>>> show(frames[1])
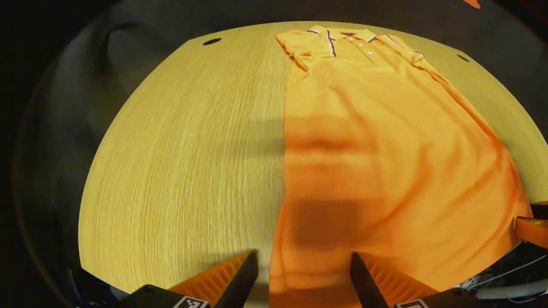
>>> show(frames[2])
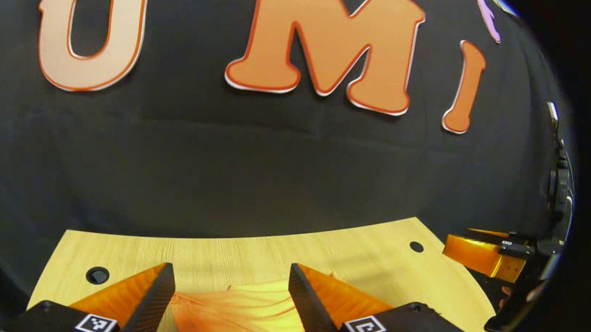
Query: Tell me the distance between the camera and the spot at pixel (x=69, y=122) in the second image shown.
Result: The camera is 27.4cm from the spot at pixel (x=69, y=122) in the second image shown.
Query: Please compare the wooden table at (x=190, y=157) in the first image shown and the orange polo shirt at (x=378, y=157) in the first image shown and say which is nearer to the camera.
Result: I'd say the orange polo shirt.
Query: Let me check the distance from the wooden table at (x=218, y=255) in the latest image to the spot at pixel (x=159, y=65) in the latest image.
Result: Roughly 48.1cm in a straight line.
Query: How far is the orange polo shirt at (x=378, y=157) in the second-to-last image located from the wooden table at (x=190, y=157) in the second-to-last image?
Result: The distance is about 18.6cm.
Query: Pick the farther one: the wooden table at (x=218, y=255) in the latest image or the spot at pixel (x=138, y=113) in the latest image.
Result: The wooden table at (x=218, y=255) in the latest image is the more distant one.
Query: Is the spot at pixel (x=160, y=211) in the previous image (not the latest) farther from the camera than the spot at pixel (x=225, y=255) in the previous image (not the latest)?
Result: yes
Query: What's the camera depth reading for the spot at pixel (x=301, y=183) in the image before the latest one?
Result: It's about 15.6cm away.
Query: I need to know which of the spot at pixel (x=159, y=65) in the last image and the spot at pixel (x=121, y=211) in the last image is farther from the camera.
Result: Looks like the spot at pixel (x=121, y=211) in the last image.
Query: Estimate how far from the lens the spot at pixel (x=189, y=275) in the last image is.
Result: The camera is 41.0cm from the spot at pixel (x=189, y=275) in the last image.
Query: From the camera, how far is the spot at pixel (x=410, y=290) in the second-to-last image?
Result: Somewhere near 5.9cm.
